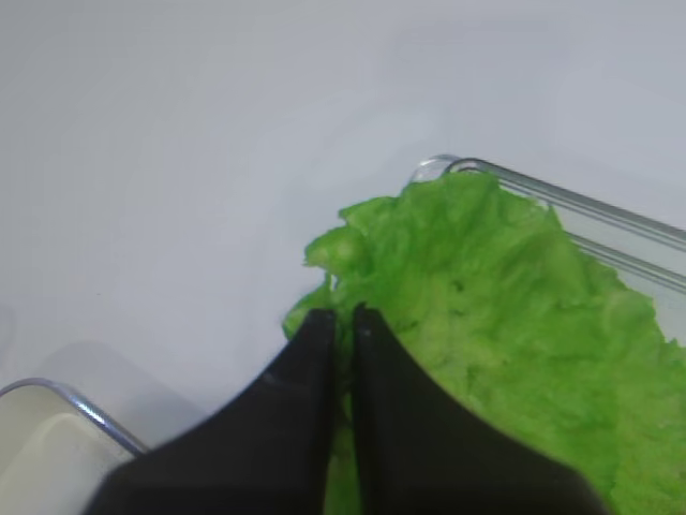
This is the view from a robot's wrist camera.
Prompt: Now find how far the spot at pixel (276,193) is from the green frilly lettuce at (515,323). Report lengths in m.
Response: 0.150 m

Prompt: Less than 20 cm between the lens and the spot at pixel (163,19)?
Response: no

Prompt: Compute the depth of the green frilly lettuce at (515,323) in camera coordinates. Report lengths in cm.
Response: 16.1 cm

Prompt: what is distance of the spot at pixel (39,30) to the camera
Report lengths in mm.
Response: 395 mm

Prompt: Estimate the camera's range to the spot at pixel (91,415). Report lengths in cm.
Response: 23.8 cm

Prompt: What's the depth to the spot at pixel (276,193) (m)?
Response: 0.271 m

